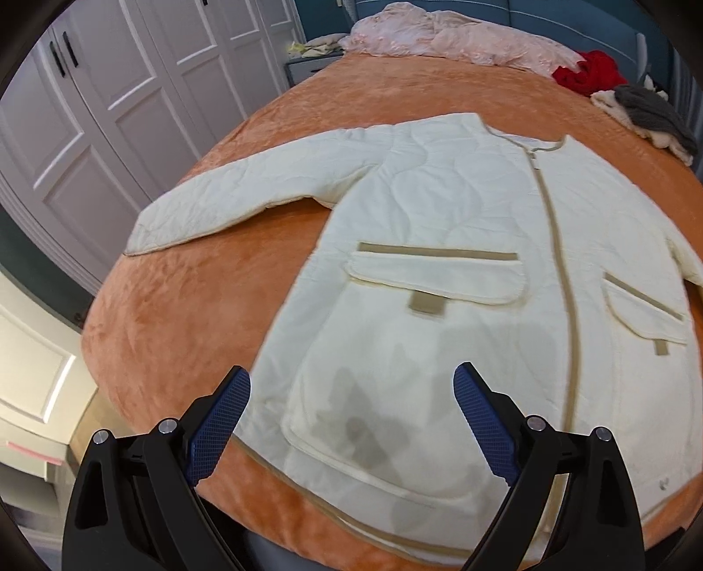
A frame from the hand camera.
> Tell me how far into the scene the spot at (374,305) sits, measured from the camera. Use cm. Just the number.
22.3
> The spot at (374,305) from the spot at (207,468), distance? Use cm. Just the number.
17.7
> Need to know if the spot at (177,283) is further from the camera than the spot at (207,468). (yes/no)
yes
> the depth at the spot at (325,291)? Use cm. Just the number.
24.1
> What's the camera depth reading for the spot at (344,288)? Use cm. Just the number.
23.8
